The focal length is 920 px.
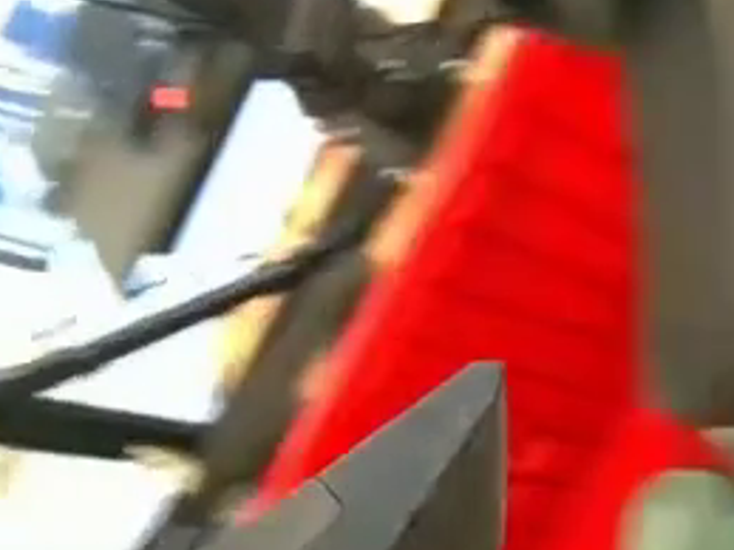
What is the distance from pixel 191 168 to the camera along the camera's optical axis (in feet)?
3.66

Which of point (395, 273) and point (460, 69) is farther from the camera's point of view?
point (460, 69)

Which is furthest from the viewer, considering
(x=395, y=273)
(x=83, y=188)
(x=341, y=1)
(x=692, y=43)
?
(x=83, y=188)

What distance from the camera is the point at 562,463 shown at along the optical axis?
554mm

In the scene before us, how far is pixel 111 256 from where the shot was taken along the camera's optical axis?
1178 millimetres

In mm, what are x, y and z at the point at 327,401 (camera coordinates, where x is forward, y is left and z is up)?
(470, 17, -62)

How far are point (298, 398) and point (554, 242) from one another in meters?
0.37

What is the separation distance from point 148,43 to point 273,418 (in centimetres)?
59.5

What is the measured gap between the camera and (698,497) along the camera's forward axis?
18.71 inches

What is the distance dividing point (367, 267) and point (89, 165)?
61.0 centimetres

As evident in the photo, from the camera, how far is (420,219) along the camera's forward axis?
0.45 meters

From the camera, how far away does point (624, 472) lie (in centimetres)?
55.0

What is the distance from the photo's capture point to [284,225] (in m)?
0.99

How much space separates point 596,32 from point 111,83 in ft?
3.45

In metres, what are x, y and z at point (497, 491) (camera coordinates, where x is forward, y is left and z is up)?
(0.096, -0.014, -0.023)

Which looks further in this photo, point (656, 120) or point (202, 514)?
point (202, 514)

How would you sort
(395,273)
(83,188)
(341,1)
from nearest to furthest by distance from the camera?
(395,273), (341,1), (83,188)

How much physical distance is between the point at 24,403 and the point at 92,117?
1.993 feet

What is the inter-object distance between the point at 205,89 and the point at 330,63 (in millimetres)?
361

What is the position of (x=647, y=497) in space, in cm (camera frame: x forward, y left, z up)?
(50.6, -15.8, -12.7)

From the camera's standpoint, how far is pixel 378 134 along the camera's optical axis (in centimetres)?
84.8

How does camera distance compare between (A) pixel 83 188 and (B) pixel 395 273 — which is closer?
(B) pixel 395 273

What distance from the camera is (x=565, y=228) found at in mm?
470
